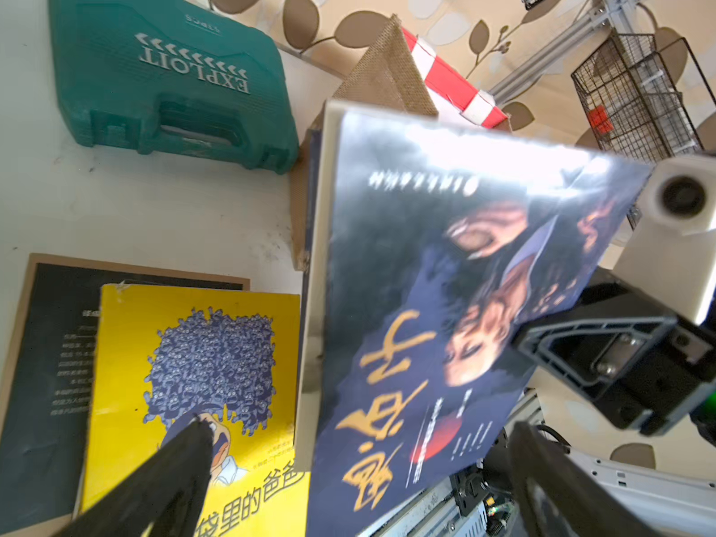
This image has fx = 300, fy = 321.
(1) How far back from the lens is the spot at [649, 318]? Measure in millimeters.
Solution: 165
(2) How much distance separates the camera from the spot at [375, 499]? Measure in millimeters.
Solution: 195
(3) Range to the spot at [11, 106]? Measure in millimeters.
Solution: 283
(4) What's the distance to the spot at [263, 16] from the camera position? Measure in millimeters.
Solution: 513
